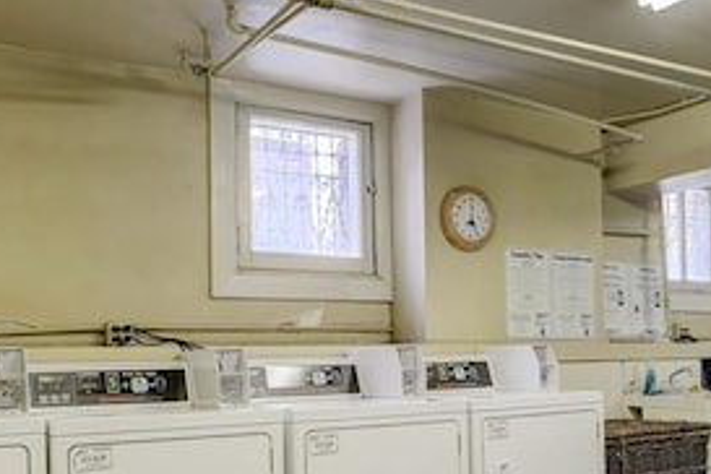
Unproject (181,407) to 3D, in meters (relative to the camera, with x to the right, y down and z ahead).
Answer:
(-0.60, 0.60, 2.91)

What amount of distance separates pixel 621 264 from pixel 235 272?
94.7 inches

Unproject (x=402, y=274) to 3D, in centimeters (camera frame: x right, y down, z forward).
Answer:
(25, 21, 433)

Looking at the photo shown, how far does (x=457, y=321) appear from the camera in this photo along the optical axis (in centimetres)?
421

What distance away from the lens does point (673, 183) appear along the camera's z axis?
4.71 meters

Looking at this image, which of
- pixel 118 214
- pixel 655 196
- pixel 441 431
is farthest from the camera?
pixel 655 196

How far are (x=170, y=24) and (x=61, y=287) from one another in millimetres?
1166

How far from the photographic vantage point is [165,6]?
338cm

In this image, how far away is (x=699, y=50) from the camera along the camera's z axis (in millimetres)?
3756

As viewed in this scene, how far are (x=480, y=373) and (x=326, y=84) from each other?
160 centimetres

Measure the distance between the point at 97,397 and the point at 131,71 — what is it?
5.38 feet

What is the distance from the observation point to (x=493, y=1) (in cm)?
331

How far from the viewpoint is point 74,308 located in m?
3.65

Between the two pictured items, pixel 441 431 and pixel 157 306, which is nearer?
pixel 441 431

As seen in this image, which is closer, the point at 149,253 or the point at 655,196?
the point at 149,253

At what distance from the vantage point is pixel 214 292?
3929 millimetres

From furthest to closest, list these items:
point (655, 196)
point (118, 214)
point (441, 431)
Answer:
point (655, 196), point (118, 214), point (441, 431)

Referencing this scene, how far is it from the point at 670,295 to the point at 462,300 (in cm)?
186

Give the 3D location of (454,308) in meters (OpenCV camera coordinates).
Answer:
(0.52, 0.37, 4.22)

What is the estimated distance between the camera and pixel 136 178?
3.87 m

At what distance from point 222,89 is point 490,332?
5.80 feet

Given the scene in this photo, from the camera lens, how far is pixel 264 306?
4.05 meters

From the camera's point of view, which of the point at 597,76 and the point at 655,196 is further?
the point at 655,196
